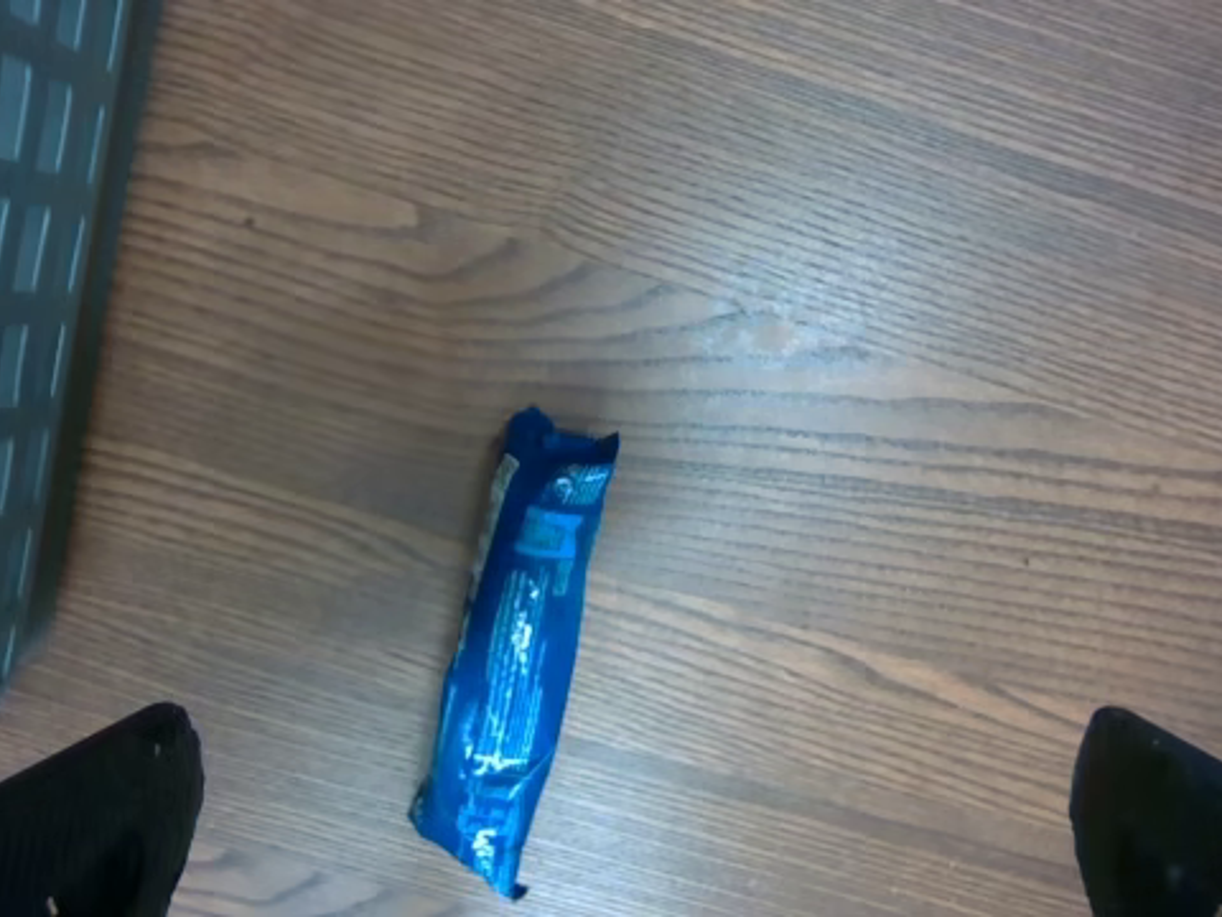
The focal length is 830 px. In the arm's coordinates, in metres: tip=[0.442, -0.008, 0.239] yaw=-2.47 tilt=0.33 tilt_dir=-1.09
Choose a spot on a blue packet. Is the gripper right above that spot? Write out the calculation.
Blue packet: pixel (510, 673)
Spot straight below the gripper: (585, 481)
Error right in the picture ≈ -0.028 m
Error up in the picture ≈ -0.074 m
Picture right, in the arm's axes = (cos(yaw), sin(yaw)) = (cos(-2.47), sin(-2.47)) = (-0.783, -0.622)
Picture up, in the arm's axes = (-sin(yaw), cos(yaw)) = (0.622, -0.783)
Move = error right × picture right + error up × picture up = -0.028 × (-0.783, -0.622) + (-0.074) × (0.622, -0.783) = (-0.024, 0.075) m
Target = tip + move = (0.442, -0.008) + (-0.024, 0.075) = (0.418, 0.067) m
Distance to move = √((-0.024)² + 0.075²) = 0.079 m
Lined up (within 0.02 m)? 0.079 ≥ 0.02, so no
